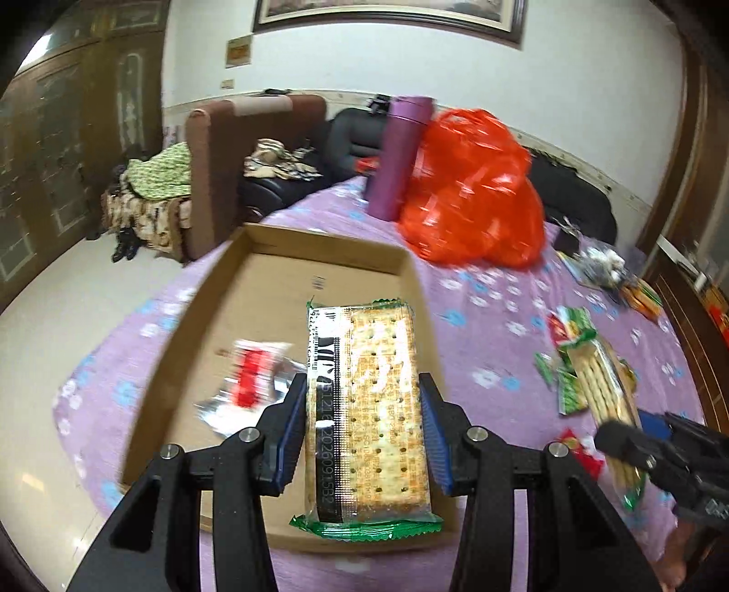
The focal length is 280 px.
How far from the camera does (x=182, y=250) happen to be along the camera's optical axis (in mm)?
1417

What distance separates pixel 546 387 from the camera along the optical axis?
0.25m

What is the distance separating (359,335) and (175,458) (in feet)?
0.29

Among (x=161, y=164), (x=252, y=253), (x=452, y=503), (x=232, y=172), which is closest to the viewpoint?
(x=452, y=503)

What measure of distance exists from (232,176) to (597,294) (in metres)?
1.48

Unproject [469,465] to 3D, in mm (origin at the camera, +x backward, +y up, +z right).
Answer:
(-67, -45, 30)

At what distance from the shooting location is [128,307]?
1163 mm

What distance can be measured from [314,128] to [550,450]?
194.2 cm

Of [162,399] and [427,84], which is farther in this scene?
[427,84]

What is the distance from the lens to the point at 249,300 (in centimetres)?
26.8

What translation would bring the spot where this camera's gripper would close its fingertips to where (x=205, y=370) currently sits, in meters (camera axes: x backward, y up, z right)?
(-0.072, -0.018, -0.131)

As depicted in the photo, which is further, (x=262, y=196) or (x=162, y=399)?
(x=262, y=196)

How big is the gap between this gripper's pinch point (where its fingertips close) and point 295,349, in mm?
121

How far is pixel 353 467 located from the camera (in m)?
0.09

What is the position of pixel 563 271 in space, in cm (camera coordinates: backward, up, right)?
(-45.0, 6.9, 39.7)

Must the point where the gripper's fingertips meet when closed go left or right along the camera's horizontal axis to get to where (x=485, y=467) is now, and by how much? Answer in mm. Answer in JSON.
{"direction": "right", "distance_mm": 33}

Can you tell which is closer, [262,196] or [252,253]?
[252,253]

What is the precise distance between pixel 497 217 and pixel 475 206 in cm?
3.9

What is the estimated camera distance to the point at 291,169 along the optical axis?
127.5 centimetres

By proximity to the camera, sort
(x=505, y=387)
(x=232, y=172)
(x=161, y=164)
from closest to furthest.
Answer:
(x=505, y=387) → (x=232, y=172) → (x=161, y=164)

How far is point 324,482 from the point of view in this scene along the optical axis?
0.09 metres

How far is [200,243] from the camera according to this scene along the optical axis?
1.34 meters

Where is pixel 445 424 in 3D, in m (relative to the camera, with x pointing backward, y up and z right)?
(-0.083, -0.039, 0.027)

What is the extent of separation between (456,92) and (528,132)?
1.623 ft

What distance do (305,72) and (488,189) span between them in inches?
77.21

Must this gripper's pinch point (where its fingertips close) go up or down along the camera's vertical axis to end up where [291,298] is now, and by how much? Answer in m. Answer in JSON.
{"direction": "up", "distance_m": 0.044}

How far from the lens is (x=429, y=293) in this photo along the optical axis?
33.4 centimetres
